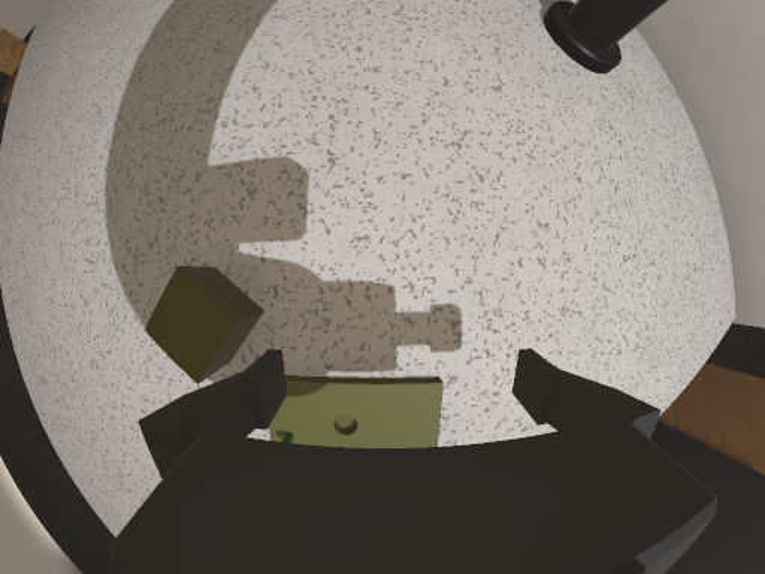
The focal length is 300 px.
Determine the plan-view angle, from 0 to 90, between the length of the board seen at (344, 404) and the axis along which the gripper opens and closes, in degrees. approximately 1°
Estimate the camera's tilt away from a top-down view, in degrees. approximately 4°
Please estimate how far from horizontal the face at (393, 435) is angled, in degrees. approximately 0°
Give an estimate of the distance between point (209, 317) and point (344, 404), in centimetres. approximately 9.5 cm
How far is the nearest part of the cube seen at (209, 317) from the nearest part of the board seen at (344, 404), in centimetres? approximately 2.6 cm
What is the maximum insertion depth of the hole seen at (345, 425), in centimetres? approximately 0.9 cm
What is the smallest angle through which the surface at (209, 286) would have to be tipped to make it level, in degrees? approximately 89°
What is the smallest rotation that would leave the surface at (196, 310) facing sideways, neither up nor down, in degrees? approximately 90°
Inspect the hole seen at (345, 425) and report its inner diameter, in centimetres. approximately 1.5 cm
